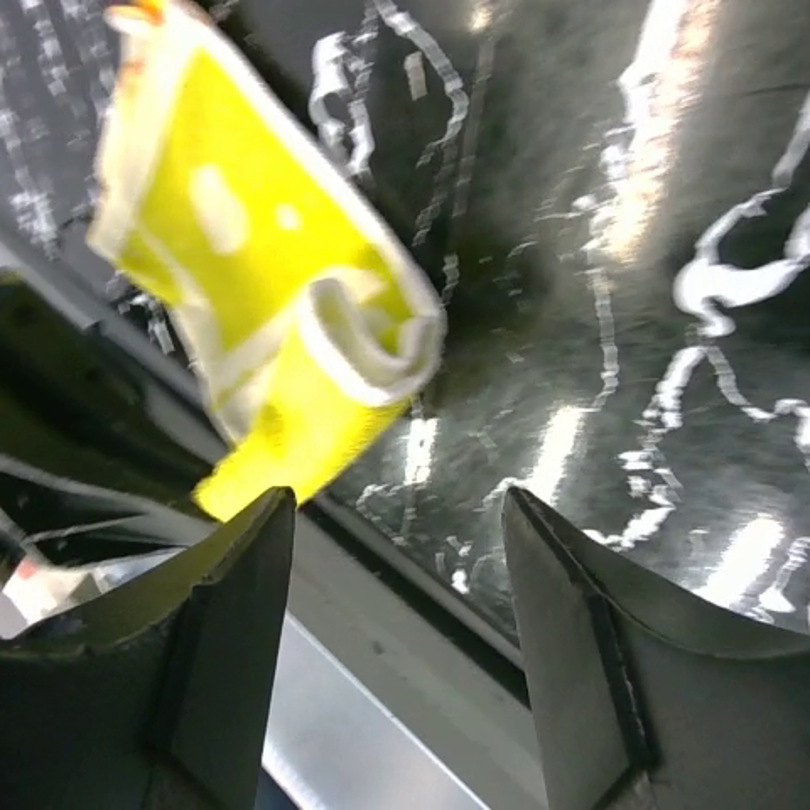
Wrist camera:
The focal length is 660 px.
the yellow towel located at 264,321 left/right of gripper = left
the yellow towel located at 264,321 depth estimate (centimeters) = 27.5
